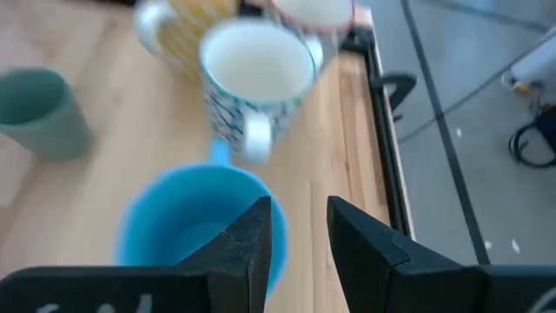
**How far forward must the end effector still travel before its fingertips draw even with the white patterned mug @ <261, 64>?**
About 133mm, forward only.

**gap between jaw tips and the green mug @ <43, 123>?**
It measures 344mm.

**left shift needed to align gripper with the white patterned mug @ <261, 64>? Reply YES or NO.**
YES.

**Please estimate how far the yellow patterned mug @ <172, 21> lies ahead of the gripper tips along its pointing axis.**
173mm or so.

